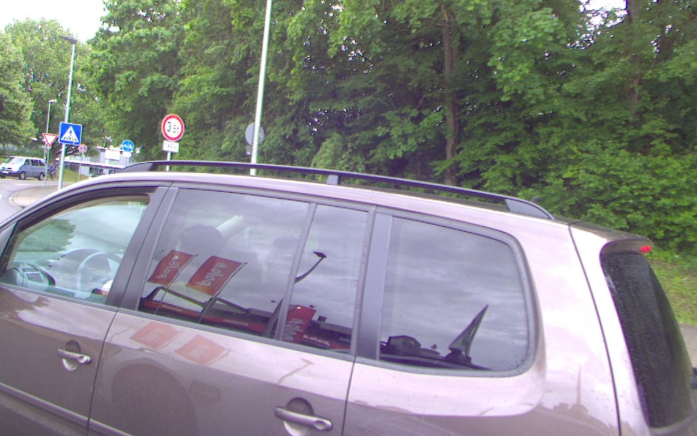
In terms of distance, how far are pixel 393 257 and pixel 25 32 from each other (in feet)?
282

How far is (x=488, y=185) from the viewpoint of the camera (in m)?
17.0

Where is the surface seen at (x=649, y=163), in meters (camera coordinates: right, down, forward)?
(7.25, -1.29, 14.75)

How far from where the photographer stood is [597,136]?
15.8 metres

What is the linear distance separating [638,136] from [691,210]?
2.10 meters

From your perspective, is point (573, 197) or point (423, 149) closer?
point (573, 197)

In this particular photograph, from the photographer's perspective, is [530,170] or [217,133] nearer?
[530,170]

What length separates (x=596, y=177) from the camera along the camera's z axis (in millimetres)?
14752

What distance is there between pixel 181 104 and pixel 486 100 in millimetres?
18145

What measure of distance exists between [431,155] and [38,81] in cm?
7289

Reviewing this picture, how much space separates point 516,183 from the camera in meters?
19.1

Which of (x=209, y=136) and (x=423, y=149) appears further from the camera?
(x=209, y=136)

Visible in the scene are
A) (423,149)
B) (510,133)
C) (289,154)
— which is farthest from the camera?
(289,154)

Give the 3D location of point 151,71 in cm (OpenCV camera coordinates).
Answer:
(-1249, -888, 3755)

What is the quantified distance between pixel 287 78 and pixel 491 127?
277 inches

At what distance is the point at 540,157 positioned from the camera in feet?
56.2

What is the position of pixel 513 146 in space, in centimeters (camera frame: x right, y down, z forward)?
(532, -225, 1957)

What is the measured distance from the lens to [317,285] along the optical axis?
306cm

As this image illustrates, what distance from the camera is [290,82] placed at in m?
20.1

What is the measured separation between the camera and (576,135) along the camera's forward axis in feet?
51.9

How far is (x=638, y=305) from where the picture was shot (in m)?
1.55

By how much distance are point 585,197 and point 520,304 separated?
44.2ft

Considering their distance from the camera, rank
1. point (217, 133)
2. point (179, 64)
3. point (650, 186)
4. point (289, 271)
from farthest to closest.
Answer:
point (179, 64) → point (217, 133) → point (650, 186) → point (289, 271)
